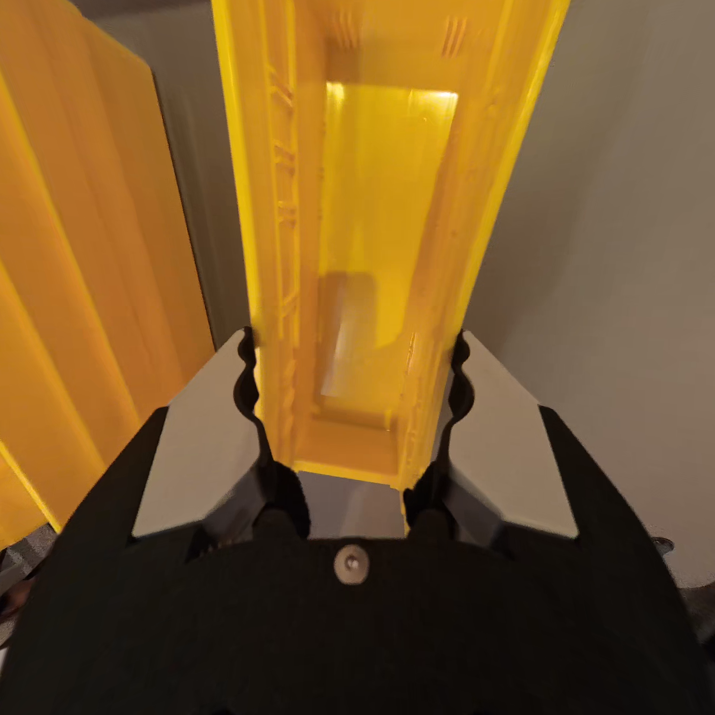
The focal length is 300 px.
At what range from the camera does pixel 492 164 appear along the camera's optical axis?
0.352 ft

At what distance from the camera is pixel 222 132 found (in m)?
0.191

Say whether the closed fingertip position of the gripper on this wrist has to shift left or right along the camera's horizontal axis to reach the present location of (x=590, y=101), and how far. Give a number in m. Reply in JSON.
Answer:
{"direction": "right", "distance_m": 0.128}

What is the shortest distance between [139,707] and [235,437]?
4.6 cm

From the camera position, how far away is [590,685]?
0.038 m

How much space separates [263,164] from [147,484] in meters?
0.121

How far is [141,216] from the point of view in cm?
16.8

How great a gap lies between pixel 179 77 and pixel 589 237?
0.895 ft

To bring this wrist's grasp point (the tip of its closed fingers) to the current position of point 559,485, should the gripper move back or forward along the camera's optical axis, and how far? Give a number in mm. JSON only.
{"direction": "back", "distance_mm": 87}

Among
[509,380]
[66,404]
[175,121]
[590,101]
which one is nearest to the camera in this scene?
[509,380]

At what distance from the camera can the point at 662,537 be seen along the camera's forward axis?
301mm

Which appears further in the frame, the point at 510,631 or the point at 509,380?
the point at 509,380

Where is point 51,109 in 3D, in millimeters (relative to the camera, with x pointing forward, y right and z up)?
(118, -121, 98)

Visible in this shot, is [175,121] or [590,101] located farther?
[175,121]

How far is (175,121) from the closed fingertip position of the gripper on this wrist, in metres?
0.182

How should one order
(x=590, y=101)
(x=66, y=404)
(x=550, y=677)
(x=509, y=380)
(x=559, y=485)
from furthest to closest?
(x=590, y=101) > (x=66, y=404) > (x=509, y=380) > (x=559, y=485) > (x=550, y=677)

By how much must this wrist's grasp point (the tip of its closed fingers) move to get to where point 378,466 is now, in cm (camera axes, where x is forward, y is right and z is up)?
(7.5, 1.7, -9.8)

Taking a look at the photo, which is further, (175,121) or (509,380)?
(175,121)

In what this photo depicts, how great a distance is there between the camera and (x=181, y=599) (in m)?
0.046

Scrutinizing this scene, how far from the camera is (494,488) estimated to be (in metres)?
0.065

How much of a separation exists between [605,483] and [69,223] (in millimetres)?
205

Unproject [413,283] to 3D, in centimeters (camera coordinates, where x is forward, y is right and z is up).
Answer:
(20.8, 3.9, 5.2)

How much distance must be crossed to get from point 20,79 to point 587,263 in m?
0.292

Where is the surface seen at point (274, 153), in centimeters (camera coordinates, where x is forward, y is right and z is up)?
(12.9, -3.6, 8.8)

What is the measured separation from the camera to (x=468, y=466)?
0.070m

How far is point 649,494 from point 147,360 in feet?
1.403

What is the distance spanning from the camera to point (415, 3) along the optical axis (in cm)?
13.2
